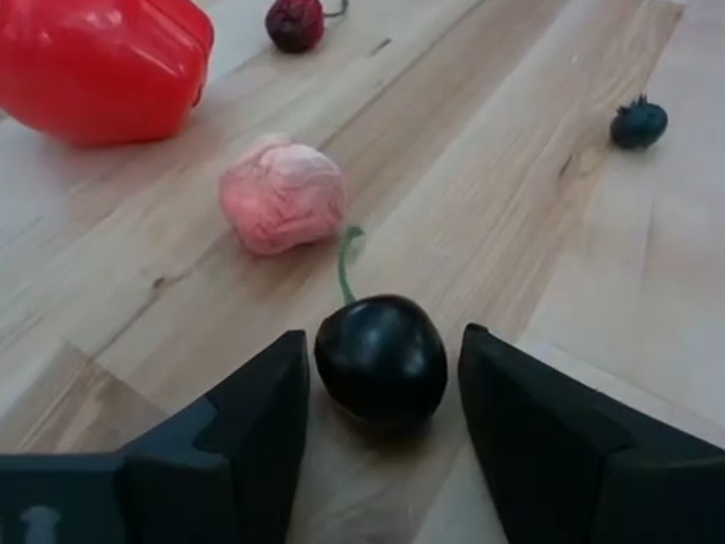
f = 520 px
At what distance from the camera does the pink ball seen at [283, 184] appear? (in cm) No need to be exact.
12 centimetres
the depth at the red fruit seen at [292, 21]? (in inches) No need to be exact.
8 inches
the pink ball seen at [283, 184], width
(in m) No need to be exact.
0.03 metres
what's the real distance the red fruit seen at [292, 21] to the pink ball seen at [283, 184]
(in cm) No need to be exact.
10 centimetres
